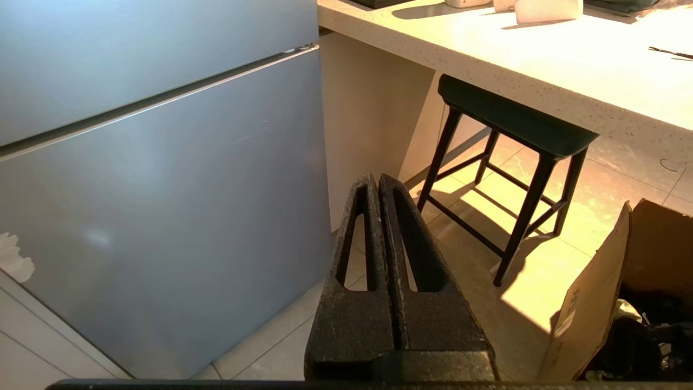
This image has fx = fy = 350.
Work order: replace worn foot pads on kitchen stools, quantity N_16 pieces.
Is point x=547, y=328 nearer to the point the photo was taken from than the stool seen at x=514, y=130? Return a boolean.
False

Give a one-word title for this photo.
Kitchen

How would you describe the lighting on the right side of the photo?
Bright and warm, with strong shadows

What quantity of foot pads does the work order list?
The work order lists N_16 pieces.

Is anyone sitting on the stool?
No, the stool is empty.

